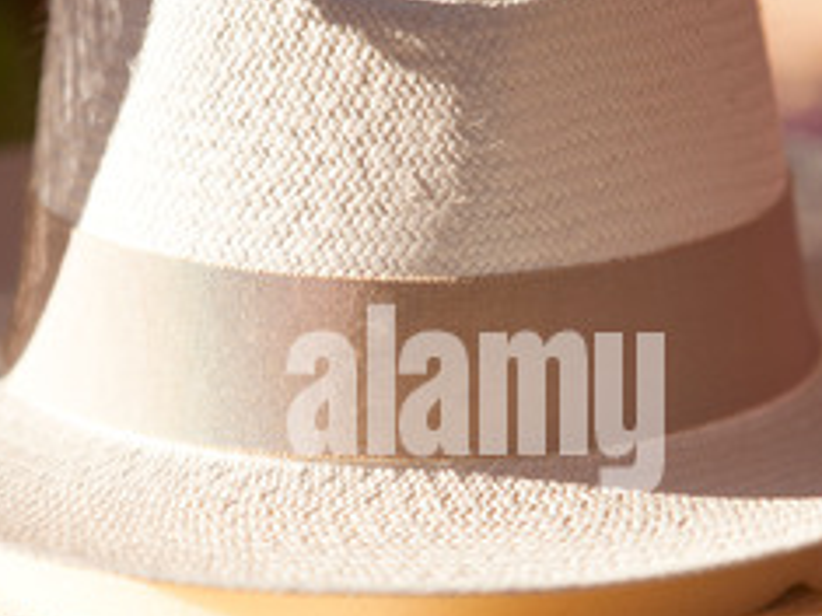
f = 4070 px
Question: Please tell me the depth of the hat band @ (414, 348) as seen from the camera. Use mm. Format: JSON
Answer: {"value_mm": 943}

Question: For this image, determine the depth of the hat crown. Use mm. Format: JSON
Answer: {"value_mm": 941}

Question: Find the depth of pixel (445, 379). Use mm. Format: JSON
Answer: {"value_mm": 946}

